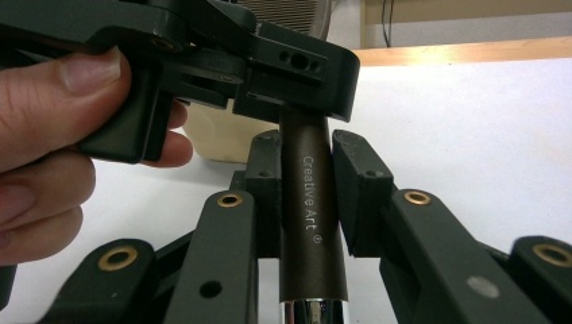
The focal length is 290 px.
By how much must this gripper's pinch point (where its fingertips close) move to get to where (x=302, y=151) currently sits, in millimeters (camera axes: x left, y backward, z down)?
(3, 20, -10)

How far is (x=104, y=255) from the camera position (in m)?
0.057

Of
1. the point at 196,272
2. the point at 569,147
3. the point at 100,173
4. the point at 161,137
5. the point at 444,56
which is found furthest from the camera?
the point at 444,56

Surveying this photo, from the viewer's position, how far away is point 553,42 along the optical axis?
0.380 metres

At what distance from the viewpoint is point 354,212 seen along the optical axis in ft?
0.250

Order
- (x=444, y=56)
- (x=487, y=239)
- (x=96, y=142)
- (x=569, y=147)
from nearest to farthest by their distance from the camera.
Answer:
(x=96, y=142) → (x=487, y=239) → (x=569, y=147) → (x=444, y=56)

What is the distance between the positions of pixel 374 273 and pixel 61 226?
0.162 m

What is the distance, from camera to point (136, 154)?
0.344ft

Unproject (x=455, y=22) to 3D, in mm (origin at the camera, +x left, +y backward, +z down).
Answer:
(-815, -1397, -670)

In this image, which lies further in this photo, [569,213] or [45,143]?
[569,213]

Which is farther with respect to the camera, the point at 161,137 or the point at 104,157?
the point at 161,137

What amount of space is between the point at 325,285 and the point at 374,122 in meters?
0.244

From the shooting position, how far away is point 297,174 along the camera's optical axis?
8.8cm

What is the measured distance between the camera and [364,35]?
4.750 feet

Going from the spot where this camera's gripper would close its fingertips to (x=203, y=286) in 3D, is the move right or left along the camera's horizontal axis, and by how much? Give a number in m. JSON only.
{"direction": "left", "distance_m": 0.022}

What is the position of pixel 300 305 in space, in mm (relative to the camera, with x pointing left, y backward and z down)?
(-3, -67, 33)

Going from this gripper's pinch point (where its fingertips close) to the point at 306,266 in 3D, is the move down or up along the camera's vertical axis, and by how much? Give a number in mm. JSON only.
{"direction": "down", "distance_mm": 19}

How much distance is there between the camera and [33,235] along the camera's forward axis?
101mm

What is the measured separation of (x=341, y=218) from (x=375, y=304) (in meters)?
0.110

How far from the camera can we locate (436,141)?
0.838 ft

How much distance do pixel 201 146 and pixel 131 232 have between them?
93 millimetres

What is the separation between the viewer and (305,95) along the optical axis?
0.312 ft

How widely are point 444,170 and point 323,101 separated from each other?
177 mm

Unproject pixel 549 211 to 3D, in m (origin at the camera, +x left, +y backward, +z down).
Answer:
(-0.171, -0.189, 0.032)

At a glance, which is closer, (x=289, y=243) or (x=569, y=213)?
(x=289, y=243)

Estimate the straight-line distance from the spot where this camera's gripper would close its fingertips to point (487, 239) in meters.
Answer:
0.143

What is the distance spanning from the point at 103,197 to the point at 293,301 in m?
0.275
